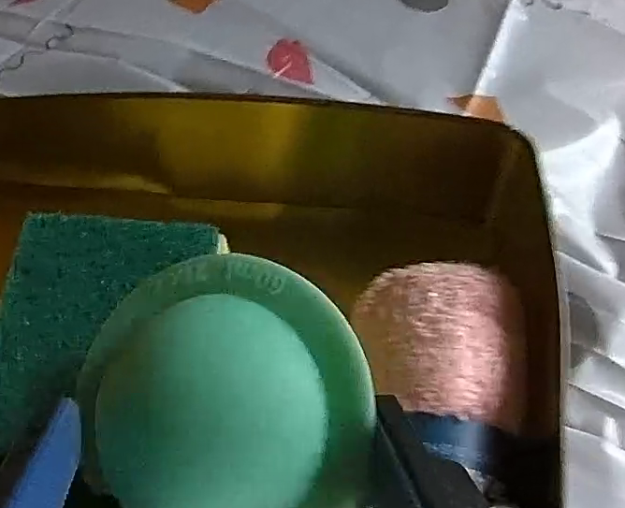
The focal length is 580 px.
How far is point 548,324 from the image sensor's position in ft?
0.456

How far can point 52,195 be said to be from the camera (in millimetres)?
224

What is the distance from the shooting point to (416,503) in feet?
0.273

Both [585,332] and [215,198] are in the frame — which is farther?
[215,198]

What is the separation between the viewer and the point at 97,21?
292 mm

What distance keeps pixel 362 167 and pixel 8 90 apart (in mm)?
200

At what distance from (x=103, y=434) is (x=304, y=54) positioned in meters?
0.207

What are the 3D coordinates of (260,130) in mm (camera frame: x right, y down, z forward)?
(-17, -41, 188)

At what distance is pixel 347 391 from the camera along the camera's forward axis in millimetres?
111

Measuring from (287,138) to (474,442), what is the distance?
113 mm

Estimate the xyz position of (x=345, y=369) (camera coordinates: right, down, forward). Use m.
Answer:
(0.007, 0.022, 0.112)

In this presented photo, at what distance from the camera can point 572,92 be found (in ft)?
0.824

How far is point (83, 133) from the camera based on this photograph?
20.2 cm

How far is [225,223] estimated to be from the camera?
21.3cm

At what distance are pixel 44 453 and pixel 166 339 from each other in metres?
0.033

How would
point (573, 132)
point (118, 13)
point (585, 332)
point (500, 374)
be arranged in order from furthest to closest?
point (118, 13), point (573, 132), point (585, 332), point (500, 374)

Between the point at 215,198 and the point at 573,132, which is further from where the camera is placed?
the point at 573,132
